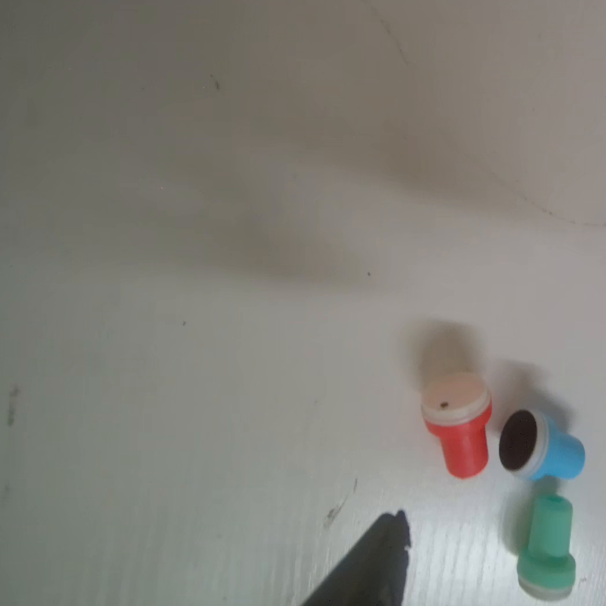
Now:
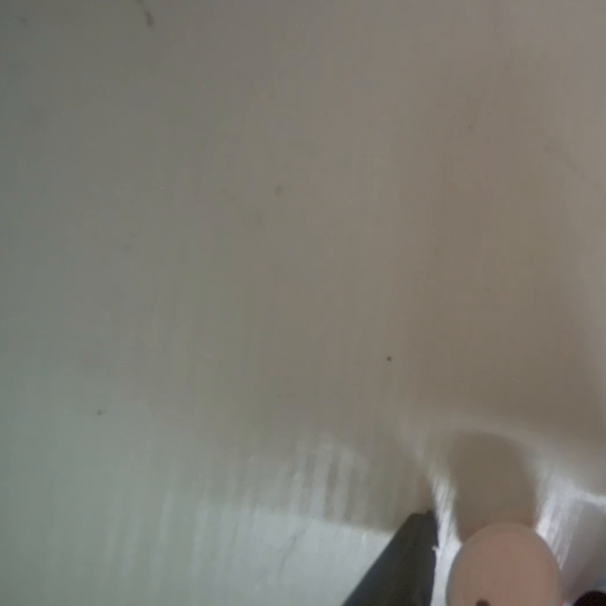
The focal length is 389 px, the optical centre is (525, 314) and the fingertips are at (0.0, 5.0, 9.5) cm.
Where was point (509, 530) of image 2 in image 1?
[456, 371]
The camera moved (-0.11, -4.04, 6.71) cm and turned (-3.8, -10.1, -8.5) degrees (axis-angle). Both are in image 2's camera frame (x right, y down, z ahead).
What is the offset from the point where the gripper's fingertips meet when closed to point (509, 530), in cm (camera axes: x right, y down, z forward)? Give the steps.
Same point in image 1: (456, 371)
Lens distortion: small
With the camera's turn undone = (456, 371) rotated by (3.8, 10.1, 8.5) degrees = (520, 339)
Parallax in y = 339 - 530 = -191 px
Pixels from centre = 339 - 314 = 25 px
Depth = (focal length * move down - pixels from centre * move ahead) / parallax = (389 * (-4.04) - 25 * 6.71) / (-191) = (-1571.56 - 167.75) / (-191) = -1739.31 / (-191) = 9.1 cm
Right of the camera ~ -0.4 cm
Down from the camera ~ 4.7 cm
From the fingertips = (right, down, depth) - fingertips = (-0.4, 4.7, 9.1) - (0.0, 5.0, 9.5) = (-0.4, -0.3, -0.4) cm
If I closed now, would that point be between the fingertips? yes
